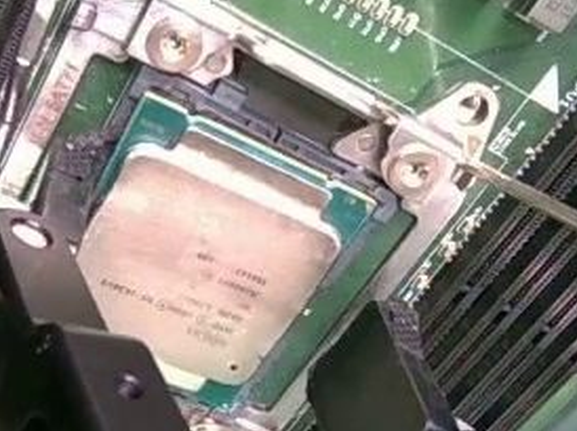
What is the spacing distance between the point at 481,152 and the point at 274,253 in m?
0.040

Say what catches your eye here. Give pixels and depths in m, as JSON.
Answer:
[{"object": "cpu", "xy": [217, 259], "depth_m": 0.148}]

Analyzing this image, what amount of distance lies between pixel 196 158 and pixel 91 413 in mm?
69

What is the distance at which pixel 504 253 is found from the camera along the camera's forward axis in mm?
163

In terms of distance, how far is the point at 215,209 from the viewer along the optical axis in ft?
0.470

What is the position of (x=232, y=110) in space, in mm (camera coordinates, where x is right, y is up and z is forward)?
(-10, 17, 141)

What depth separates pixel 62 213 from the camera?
14.4cm

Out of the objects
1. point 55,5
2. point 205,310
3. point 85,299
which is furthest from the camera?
point 205,310

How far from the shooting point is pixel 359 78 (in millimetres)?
144

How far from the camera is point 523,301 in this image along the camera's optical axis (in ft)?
0.557

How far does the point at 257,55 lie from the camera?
13.3 cm

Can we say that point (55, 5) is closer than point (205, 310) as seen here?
Yes

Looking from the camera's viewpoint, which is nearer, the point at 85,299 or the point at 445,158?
the point at 85,299

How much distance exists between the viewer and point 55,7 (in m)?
0.129

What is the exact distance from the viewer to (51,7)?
129 mm

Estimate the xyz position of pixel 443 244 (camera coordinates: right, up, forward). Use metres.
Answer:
(0.028, -0.006, 0.162)

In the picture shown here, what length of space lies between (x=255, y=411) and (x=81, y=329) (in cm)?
8.6

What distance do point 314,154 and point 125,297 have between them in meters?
0.042
